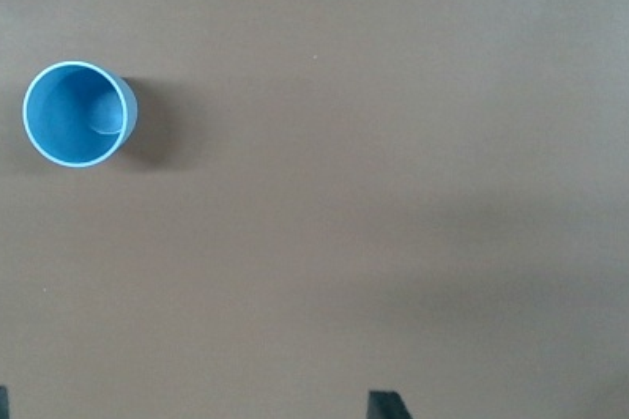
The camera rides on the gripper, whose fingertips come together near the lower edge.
### Sideways adjustment for the blue cup at (81,109)? Reply in plain English.
12.3 centimetres to the left to line up with the blue cup at (81,109).

### How far is it, along the gripper's heading, from the fingertips to the blue cup at (81,109)? Reply in plain English.
Approx. 39.8 centimetres.

### In the wrist image, what vertical offset does the blue cup at (81,109) have from the end effector's pointing axis? Reply in plain English.
You need 8.1 centimetres up.

